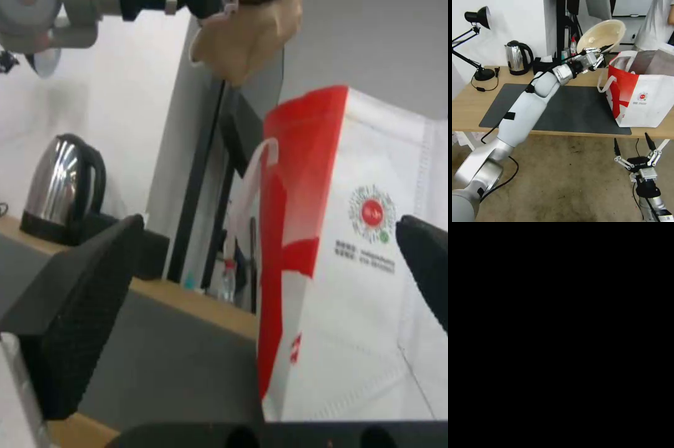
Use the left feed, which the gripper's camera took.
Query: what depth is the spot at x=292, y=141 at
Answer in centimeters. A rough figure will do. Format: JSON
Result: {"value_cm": 35}
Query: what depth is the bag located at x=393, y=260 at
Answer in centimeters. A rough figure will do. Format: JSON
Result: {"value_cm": 29}
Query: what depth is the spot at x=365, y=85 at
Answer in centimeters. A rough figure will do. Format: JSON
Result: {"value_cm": 267}
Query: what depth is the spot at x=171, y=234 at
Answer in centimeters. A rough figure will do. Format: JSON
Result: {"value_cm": 119}
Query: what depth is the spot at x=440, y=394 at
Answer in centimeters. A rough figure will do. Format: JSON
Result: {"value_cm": 29}
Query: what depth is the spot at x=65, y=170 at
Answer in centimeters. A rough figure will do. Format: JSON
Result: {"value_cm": 88}
